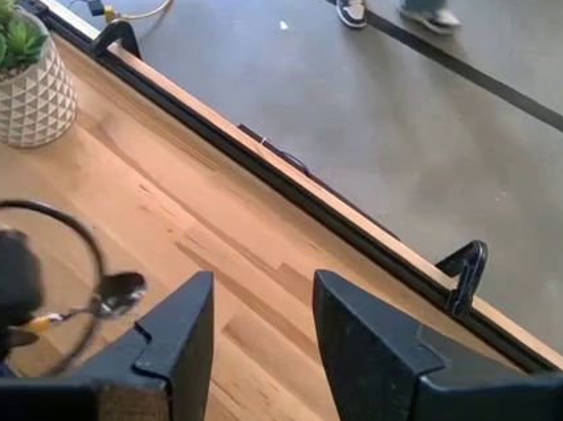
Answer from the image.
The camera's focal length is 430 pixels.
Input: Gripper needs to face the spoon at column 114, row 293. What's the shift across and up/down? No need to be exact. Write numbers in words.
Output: Twelve centimetres left and sixteen centimetres down.
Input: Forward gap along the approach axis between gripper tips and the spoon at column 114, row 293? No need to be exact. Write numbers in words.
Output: Twenty-six centimetres.
